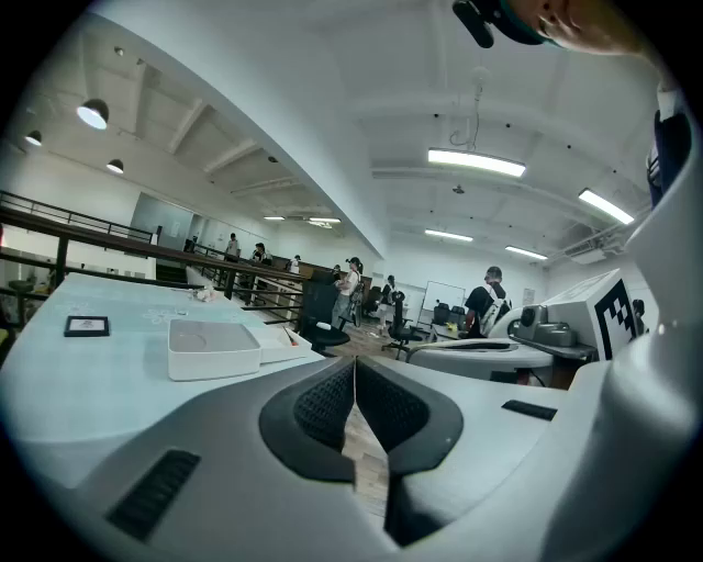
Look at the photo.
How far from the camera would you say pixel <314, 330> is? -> 75.8 in
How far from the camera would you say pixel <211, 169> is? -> 155.0 in
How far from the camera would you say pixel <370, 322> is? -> 217.4 in
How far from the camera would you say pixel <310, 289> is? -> 83.8 in
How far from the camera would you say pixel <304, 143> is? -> 61.1 in
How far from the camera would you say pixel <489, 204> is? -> 120.9 in
